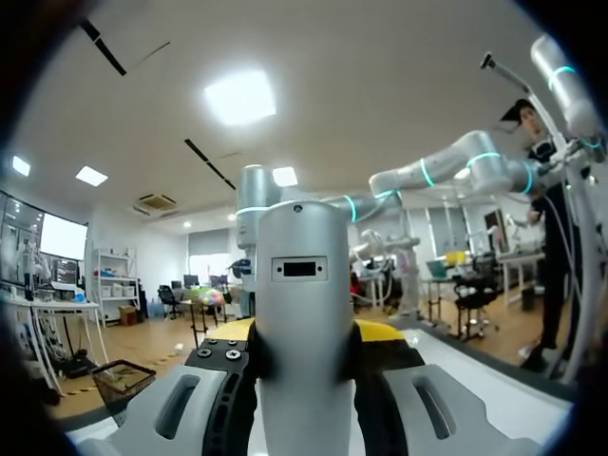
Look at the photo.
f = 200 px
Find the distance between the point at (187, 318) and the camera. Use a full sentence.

The distance between the lens and the point at (187, 318) is 3.9 metres.

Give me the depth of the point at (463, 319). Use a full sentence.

The camera is separated from the point at (463, 319) by 1.8 metres.

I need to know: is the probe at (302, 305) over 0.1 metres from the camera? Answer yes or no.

no

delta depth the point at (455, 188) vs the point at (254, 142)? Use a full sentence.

Seen from the camera, the point at (455, 188) lies further off than the point at (254, 142) by about 1.5 metres.

